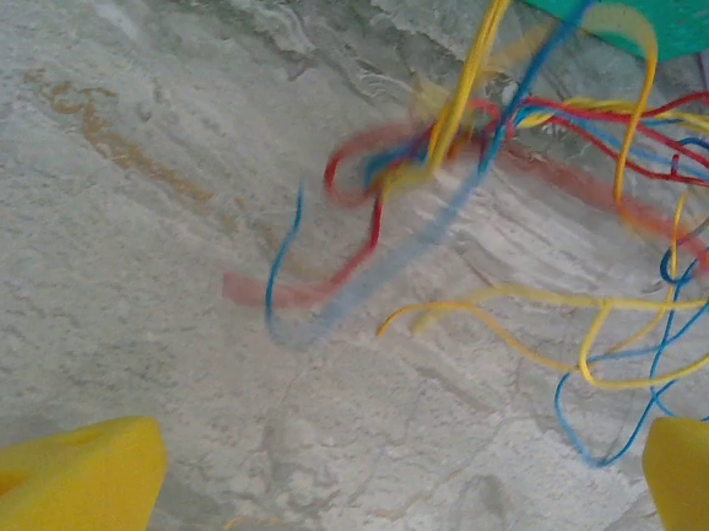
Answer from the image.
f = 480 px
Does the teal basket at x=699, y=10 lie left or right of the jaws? Right.
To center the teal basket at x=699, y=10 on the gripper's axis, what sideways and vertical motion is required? 6.9 inches to the right; 3.4 inches up.
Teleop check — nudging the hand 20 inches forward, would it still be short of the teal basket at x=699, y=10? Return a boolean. False
